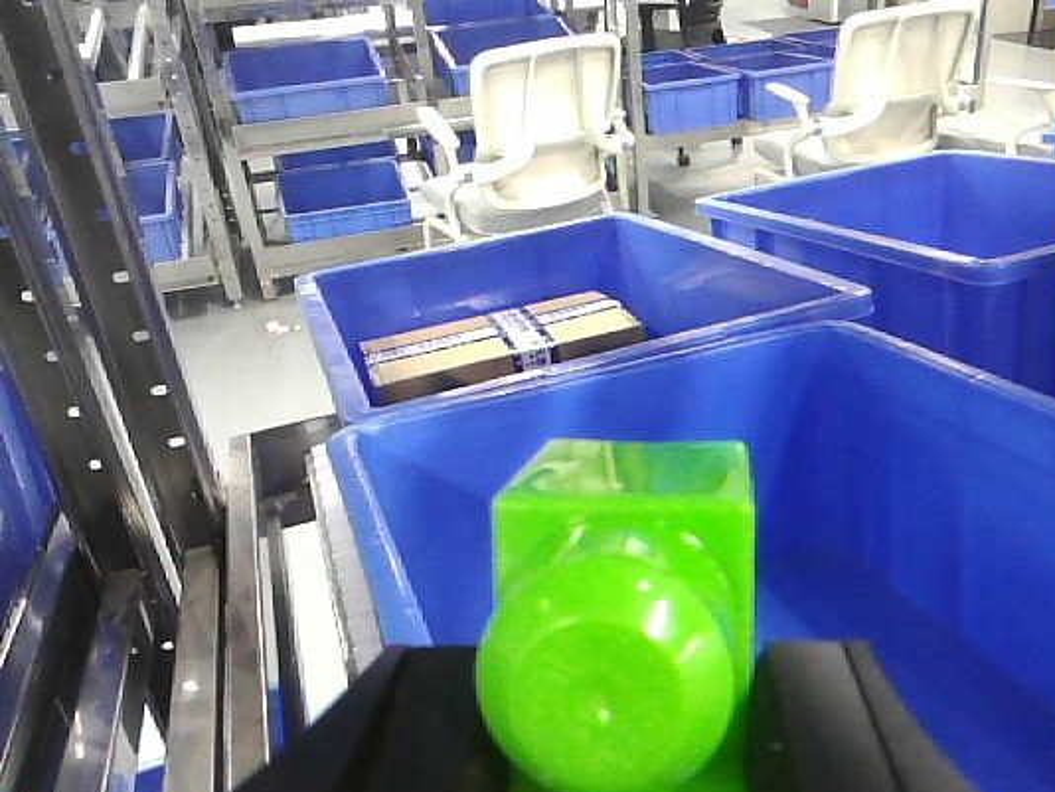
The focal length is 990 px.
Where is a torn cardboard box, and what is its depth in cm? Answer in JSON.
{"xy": [427, 360], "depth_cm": 91.5}
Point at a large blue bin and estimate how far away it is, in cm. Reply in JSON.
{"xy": [955, 236], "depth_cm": 117.4}
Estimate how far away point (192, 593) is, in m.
0.740
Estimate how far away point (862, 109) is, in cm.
271.1
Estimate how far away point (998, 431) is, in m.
0.494
